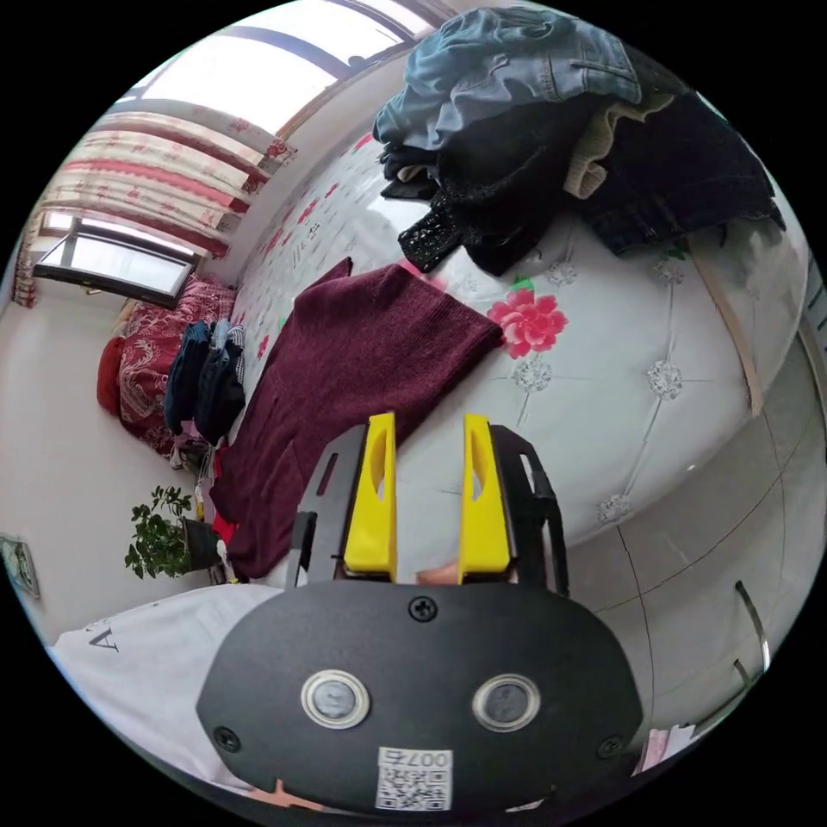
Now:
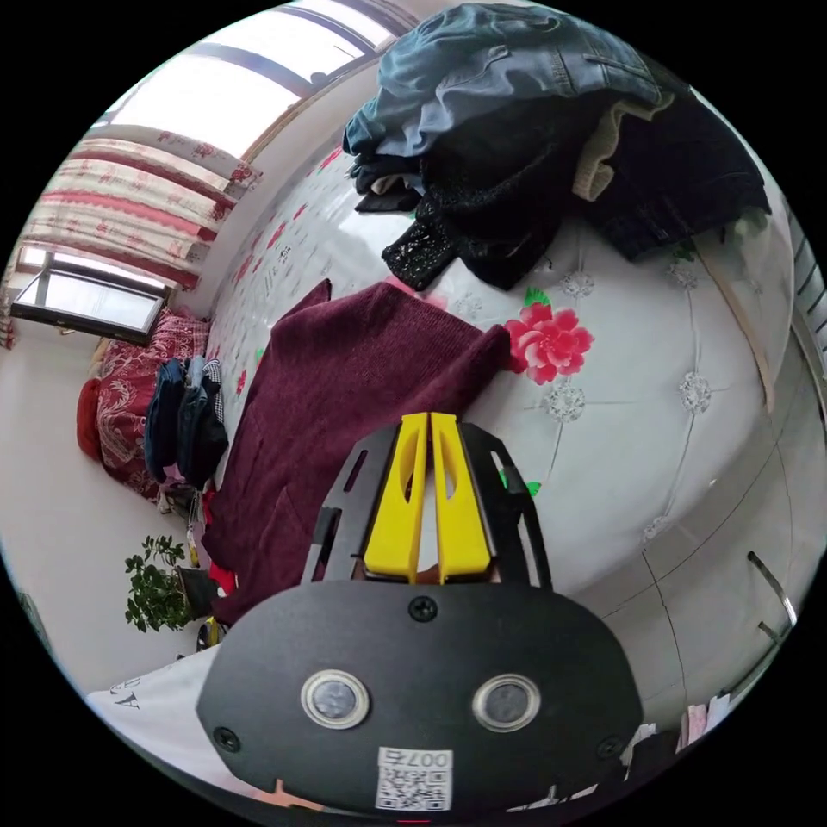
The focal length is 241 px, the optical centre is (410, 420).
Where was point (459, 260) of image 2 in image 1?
[462, 247]
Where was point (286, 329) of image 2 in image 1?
[307, 300]
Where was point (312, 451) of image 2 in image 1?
[319, 408]
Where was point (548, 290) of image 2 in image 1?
[534, 278]
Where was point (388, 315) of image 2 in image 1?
[395, 293]
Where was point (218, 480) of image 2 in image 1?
[231, 436]
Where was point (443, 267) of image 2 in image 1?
[447, 253]
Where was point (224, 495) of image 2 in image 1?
[235, 450]
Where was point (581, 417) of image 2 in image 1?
[546, 389]
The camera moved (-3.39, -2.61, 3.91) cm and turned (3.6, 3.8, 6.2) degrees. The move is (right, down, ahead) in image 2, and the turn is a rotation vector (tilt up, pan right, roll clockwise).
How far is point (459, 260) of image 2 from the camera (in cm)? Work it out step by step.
Match in image 1: (462, 247)
Lens distortion: too large to triangulate
Depth ~ 26.5 cm
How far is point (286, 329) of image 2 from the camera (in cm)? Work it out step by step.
Match in image 1: (307, 300)
Lens distortion: too large to triangulate
Depth ~ 41.3 cm
